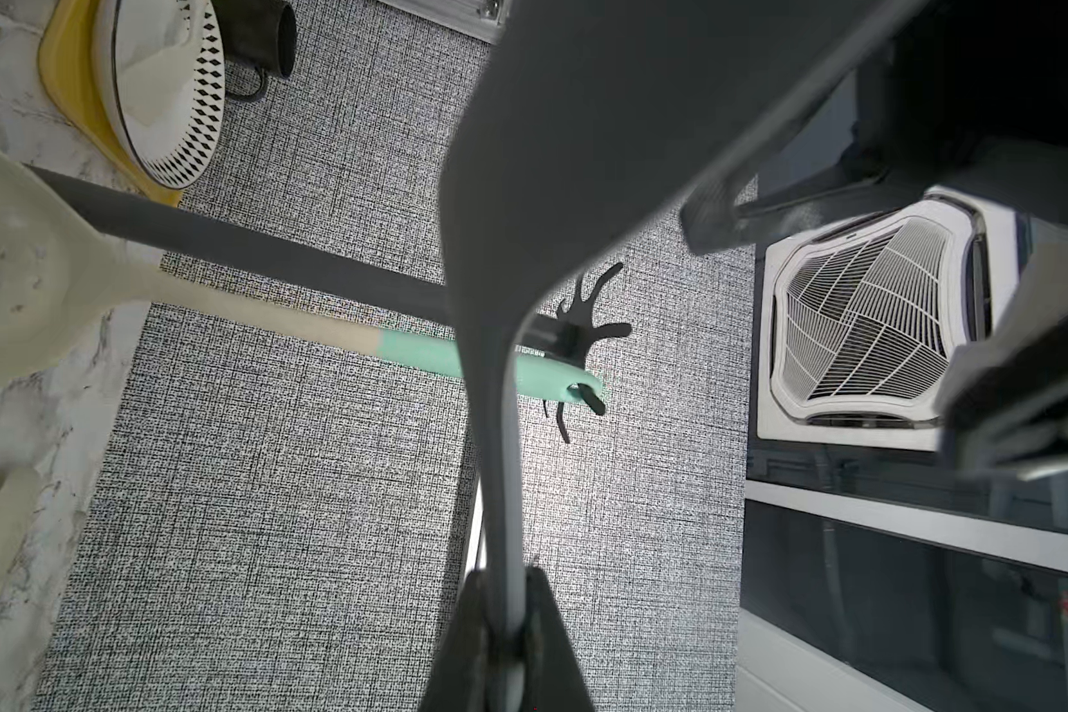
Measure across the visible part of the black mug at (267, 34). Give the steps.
Actual span ≈ 9.5 cm
Endpoints: (222, 42), (296, 29)
Span in the image = sqrt((296 - 222)^2 + (42 - 29)^2) = 75 px
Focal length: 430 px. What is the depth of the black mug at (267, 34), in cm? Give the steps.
Distance from the camera = focal length * actual span / span in the image = 430 * 9.5 / 75 = 54.5 cm
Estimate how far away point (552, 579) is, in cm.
65.7
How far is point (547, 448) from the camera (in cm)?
69.1
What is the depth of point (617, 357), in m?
0.76
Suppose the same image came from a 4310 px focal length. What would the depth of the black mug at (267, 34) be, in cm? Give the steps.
Distance from the camera = focal length * actual span / span in the image = 4310 * 9.5 / 75 = 545.9 cm
